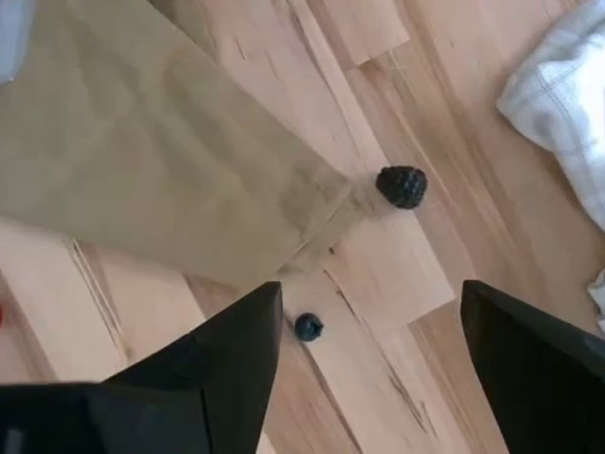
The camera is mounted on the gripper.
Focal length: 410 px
In a selfie-style mirrored version of this photo, is the blackberry on the right side? Answer: no
Which edge of the photo, right or left, is the blackberry nearer to? Answer: right
